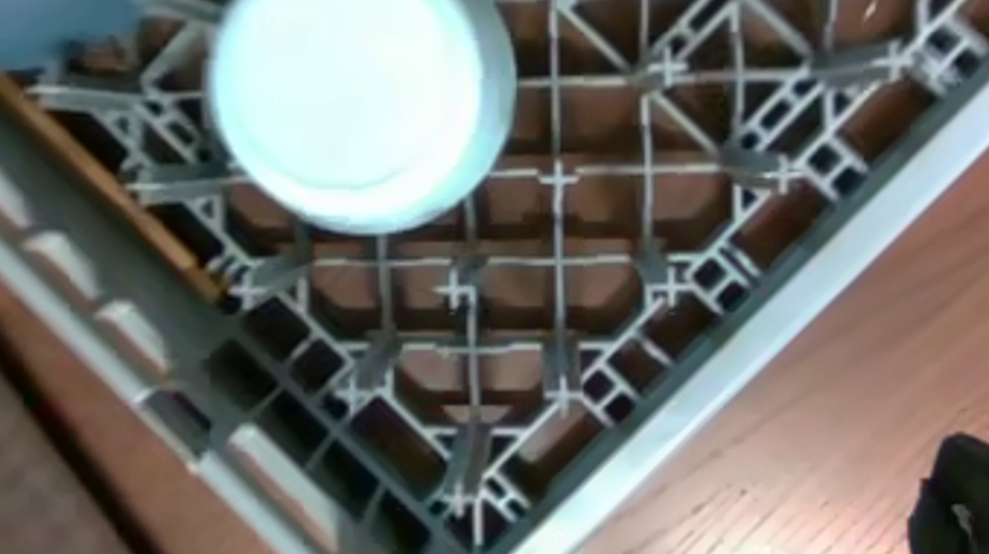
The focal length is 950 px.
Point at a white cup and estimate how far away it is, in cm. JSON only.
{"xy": [363, 56], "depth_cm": 33.2}
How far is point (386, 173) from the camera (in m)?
0.333
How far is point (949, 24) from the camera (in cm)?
38.5
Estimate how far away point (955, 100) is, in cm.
38.3
